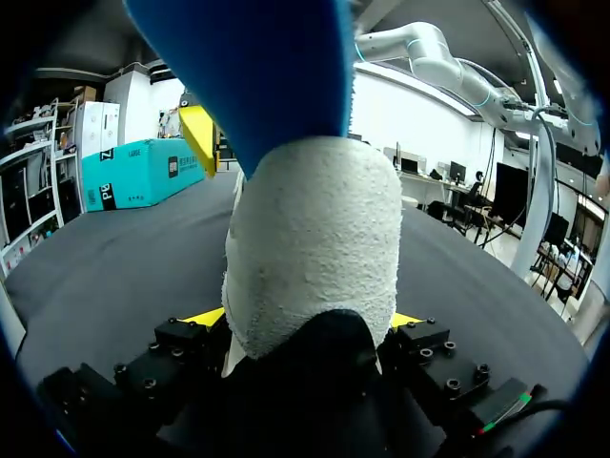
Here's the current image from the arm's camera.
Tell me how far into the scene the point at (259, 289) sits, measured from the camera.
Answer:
61 millimeters, roughly.
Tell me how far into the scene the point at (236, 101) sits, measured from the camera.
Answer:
48 millimeters, roughly.
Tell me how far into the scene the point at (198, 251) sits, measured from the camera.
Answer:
215 millimeters, roughly.
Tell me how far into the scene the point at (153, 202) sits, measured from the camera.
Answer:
368 millimeters, roughly.
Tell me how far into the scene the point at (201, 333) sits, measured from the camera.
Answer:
66 millimeters, roughly.
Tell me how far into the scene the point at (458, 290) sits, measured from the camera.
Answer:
171 millimeters, roughly.
